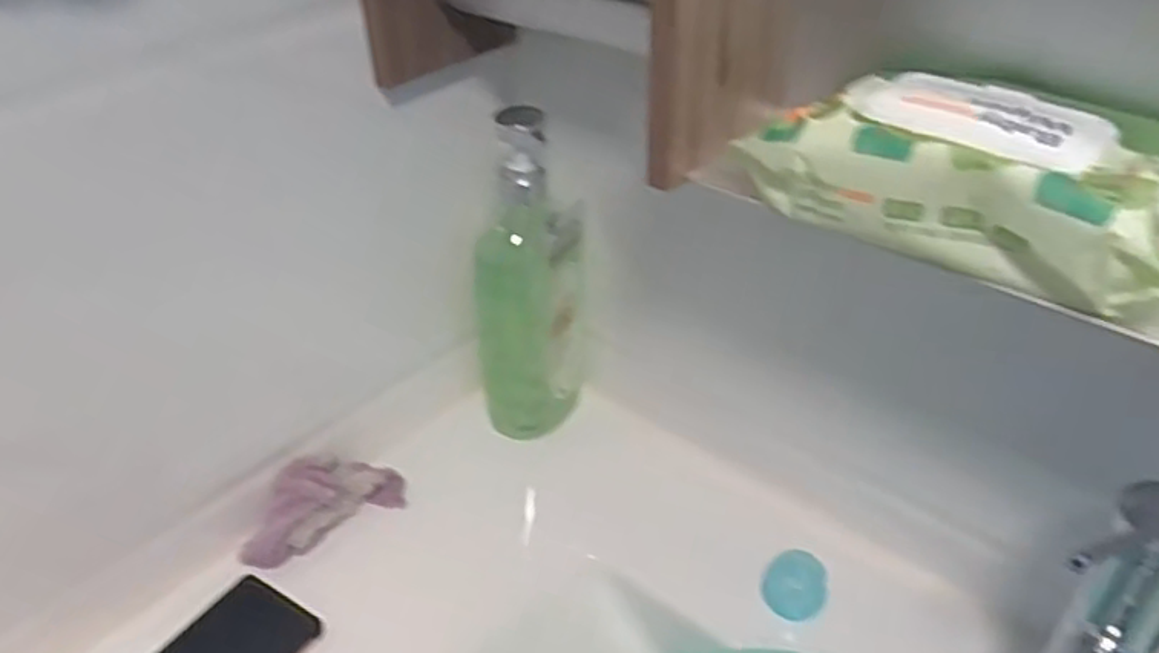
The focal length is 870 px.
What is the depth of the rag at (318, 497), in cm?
65.5
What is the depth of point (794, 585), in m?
0.591
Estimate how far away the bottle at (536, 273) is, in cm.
68.8
